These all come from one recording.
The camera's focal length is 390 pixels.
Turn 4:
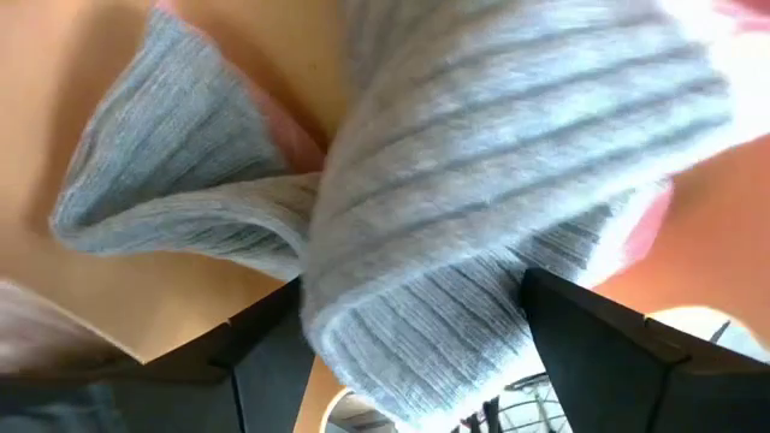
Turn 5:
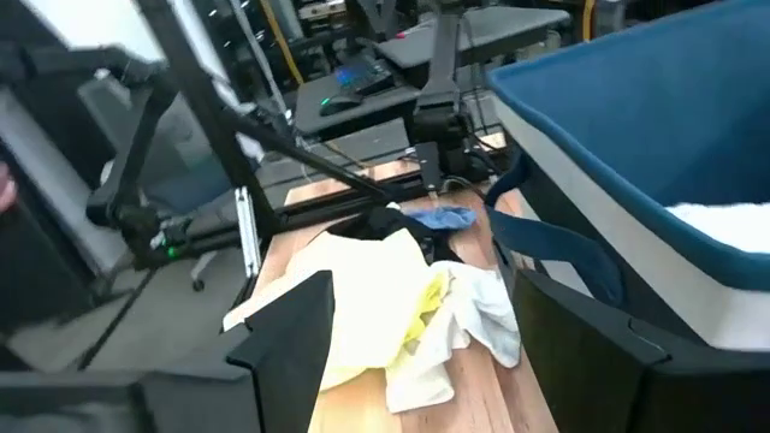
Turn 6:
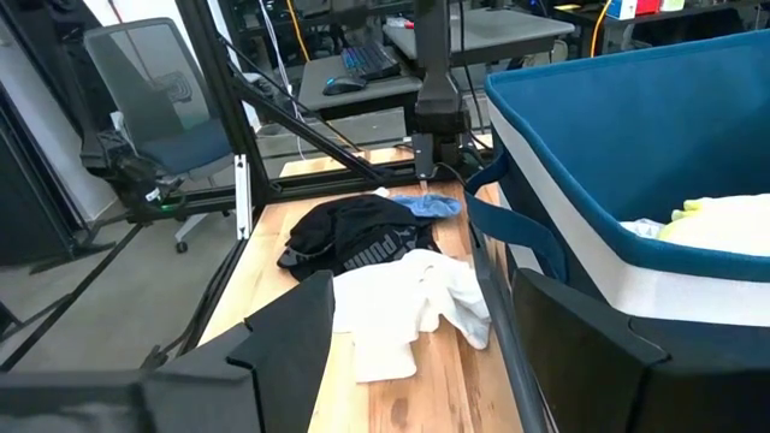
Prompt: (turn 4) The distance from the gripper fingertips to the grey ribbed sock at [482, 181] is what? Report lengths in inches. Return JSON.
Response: {"result_in": 1.6}

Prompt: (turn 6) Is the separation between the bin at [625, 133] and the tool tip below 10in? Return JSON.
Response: {"result": false}

